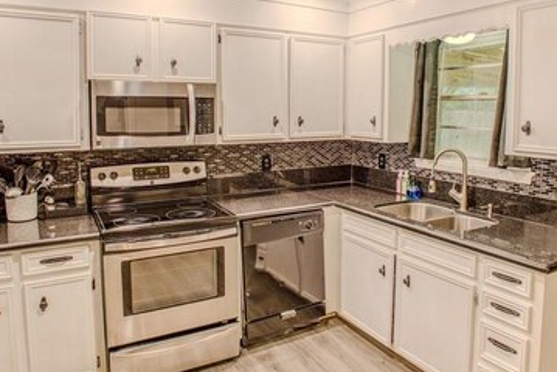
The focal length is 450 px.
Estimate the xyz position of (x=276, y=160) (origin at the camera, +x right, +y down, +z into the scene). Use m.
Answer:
(-0.01, -0.22, 3.66)

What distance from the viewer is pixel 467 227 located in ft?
9.22

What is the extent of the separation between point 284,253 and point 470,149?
1399mm

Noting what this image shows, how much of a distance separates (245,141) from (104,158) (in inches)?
37.1

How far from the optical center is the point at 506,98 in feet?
8.13

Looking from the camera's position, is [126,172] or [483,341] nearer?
[483,341]

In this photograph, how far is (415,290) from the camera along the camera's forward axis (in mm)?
2654

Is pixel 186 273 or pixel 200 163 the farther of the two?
pixel 200 163

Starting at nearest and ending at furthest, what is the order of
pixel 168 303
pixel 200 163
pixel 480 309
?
pixel 480 309 → pixel 168 303 → pixel 200 163

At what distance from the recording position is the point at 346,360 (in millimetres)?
2935

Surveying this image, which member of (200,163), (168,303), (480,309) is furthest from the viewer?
(200,163)

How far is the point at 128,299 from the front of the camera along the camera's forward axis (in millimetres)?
2605

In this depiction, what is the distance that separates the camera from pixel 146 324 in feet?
8.77

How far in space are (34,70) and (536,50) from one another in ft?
8.93

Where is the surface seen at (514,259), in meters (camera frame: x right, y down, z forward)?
(1.08, 0.33, 2.05)

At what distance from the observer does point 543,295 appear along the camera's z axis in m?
1.97

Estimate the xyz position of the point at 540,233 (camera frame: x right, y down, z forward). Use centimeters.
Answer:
(141, 25, 238)

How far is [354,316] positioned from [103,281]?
1.67 meters

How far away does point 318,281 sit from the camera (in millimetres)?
3258

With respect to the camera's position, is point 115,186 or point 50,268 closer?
point 50,268

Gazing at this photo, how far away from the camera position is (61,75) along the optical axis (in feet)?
8.58

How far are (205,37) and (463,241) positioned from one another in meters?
2.02

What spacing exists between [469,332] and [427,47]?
178 cm
